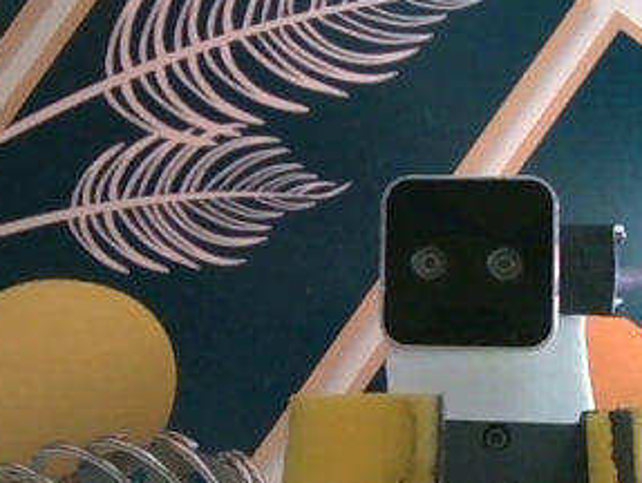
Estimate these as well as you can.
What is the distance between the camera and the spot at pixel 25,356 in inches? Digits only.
27.7

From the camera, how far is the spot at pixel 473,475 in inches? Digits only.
7.6

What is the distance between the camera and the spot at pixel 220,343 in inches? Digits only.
27.8

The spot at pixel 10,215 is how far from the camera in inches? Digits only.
27.9

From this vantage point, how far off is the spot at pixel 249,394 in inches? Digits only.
27.8

